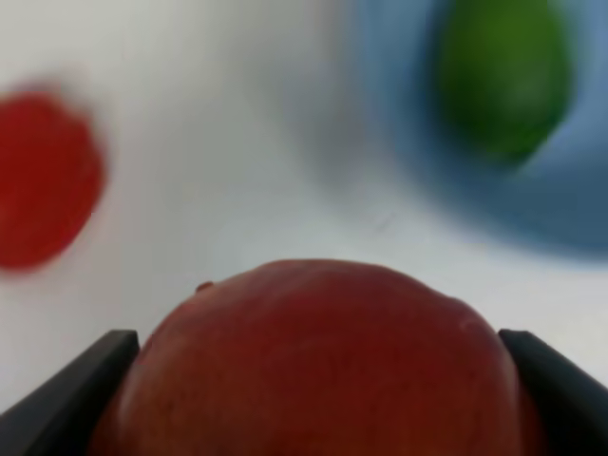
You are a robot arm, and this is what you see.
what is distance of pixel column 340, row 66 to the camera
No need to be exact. It's 27 centimeters away.
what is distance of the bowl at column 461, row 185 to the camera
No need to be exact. It's 27 centimeters away.
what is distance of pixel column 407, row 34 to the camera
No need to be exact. It's 27 centimeters away.
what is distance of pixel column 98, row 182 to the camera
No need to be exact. It's 26 centimeters away.
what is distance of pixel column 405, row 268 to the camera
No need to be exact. It's 26 centimeters away.
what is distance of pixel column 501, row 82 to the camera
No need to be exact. It's 27 centimeters away.
